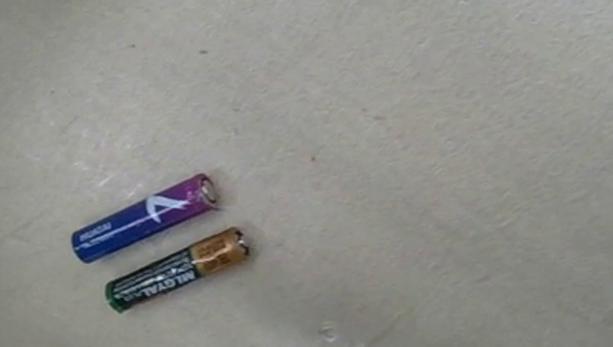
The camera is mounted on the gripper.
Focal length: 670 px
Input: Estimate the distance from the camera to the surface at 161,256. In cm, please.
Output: I'd say 18.8 centimetres.
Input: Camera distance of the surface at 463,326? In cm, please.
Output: 17.9 centimetres, roughly.
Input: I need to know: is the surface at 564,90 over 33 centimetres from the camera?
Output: no
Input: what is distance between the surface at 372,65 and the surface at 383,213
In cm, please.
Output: Best guess: 3.8 centimetres.
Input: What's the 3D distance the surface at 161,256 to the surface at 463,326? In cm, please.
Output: ~8.6 centimetres
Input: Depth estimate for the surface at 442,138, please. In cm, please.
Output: 17.3 centimetres.
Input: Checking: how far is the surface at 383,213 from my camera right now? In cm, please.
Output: 17.8 centimetres from the camera.
